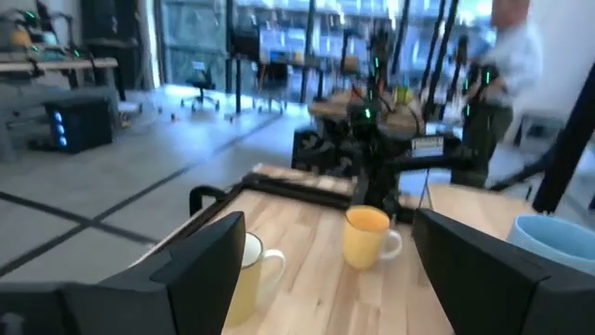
<question>How far in the gripper's pointing direction does the light-blue mug @ (567, 238) lie beyond the fingertips? No need to be exact.</question>
<answer>Looks like 19 centimetres.</answer>
<question>Which way, and how far, should the hand shift sideways to be centered on the light-blue mug @ (567, 238)? No need to be exact.</question>
<answer>I'd say 29 centimetres to the right.</answer>
<question>What vertical offset, in the gripper frame, lies between the light-blue mug @ (567, 238) and the gripper's approach axis? No need to be exact.</question>
<answer>Go 13 centimetres down.</answer>
